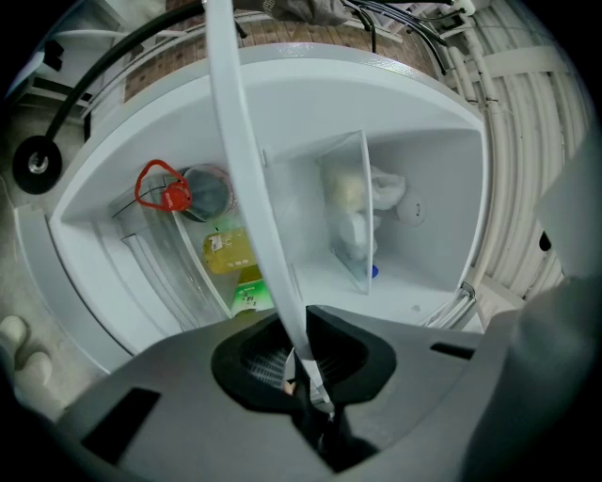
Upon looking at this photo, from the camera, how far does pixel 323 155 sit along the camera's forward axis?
1.343 feet

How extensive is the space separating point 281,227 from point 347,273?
0.282 meters

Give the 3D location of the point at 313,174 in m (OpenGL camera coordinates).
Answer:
(0.046, 0.222, -0.461)

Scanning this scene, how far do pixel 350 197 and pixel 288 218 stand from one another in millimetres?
229

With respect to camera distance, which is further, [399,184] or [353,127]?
[399,184]

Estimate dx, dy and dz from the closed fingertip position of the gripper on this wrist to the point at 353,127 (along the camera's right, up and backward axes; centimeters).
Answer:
(8.0, 23.9, -8.2)

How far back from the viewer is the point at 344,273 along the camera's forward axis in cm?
46.9

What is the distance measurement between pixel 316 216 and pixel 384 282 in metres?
0.319

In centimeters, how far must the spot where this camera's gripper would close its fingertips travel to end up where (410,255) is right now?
49.6

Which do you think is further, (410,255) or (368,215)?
(410,255)

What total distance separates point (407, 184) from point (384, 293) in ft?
1.076

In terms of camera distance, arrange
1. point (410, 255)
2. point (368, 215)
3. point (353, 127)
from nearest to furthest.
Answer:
point (353, 127), point (368, 215), point (410, 255)

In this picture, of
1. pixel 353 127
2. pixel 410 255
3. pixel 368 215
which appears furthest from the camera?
pixel 410 255

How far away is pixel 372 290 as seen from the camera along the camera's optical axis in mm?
373

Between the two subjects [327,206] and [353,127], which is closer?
[353,127]

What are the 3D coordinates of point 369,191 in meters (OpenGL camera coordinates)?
(0.148, 0.102, -0.279)

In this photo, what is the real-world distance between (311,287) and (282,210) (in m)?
0.283

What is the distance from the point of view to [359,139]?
230 mm

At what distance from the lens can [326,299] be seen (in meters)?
0.400

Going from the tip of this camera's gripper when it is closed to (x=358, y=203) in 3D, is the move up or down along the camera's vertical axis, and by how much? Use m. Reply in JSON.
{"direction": "up", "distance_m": 0.147}

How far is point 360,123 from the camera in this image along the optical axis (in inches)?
6.96

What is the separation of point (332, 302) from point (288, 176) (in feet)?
1.374

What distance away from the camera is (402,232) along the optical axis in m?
0.452

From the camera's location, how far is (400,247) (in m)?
0.478

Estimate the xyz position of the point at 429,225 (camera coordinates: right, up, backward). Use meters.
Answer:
(0.381, 0.041, -0.334)

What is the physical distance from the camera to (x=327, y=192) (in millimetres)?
462
